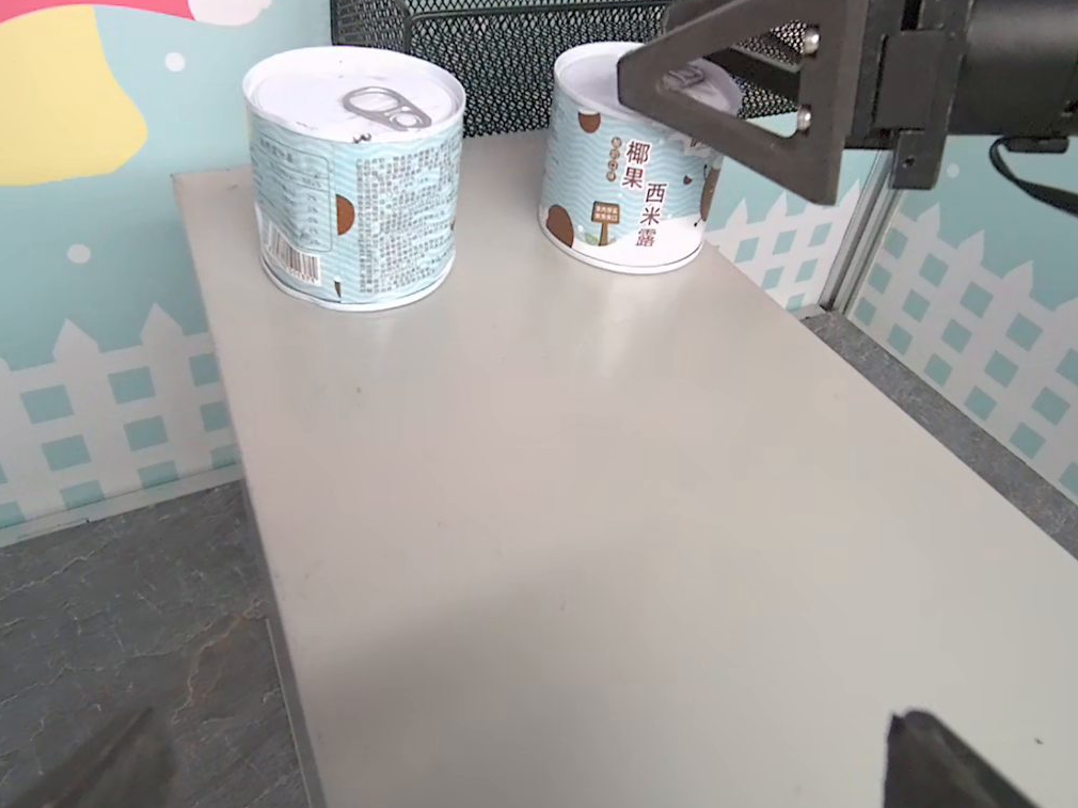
* **the can at column 353, row 113 grip opening:** 2.7 in.
* **the can at column 353, row 113 distance from viewpoint:** 9.3 in.
